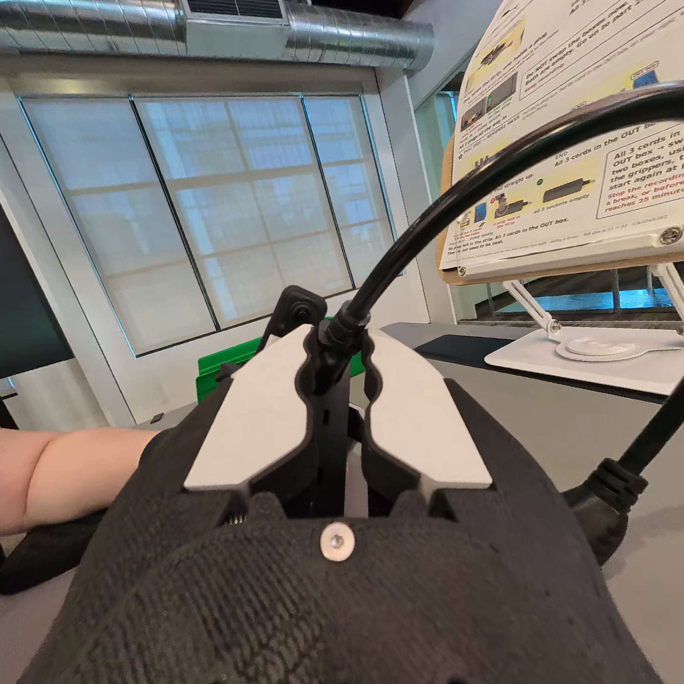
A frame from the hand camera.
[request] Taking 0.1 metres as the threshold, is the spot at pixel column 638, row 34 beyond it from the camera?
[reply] Yep.
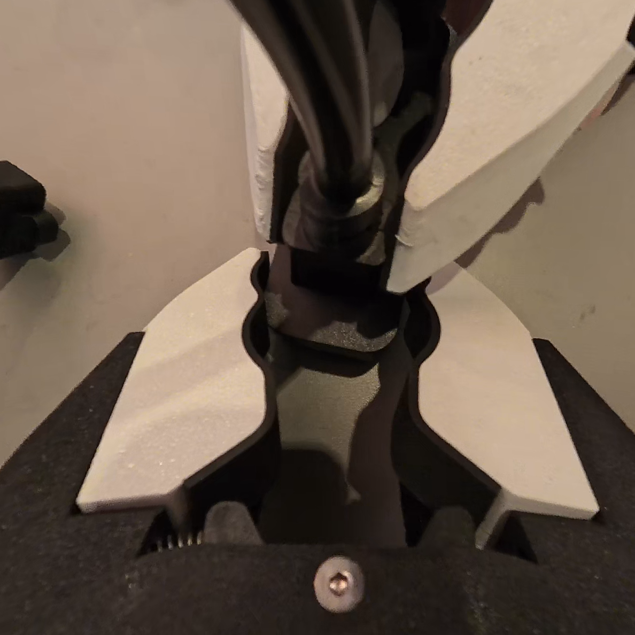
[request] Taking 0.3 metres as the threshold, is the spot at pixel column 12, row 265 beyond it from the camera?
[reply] Nope.
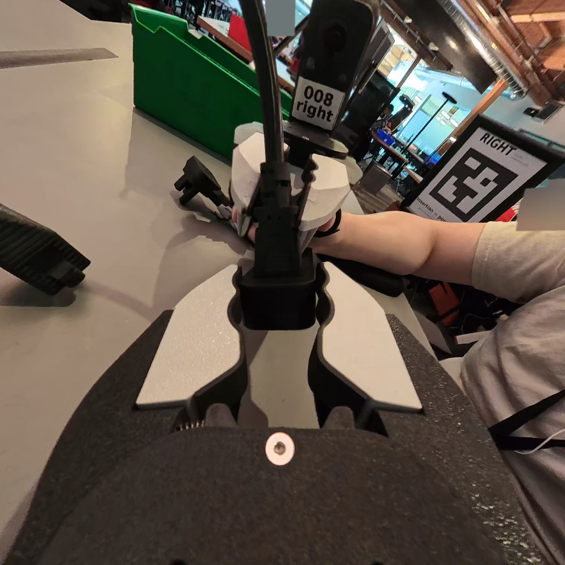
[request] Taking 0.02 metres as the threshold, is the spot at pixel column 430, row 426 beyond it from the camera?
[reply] Yep.
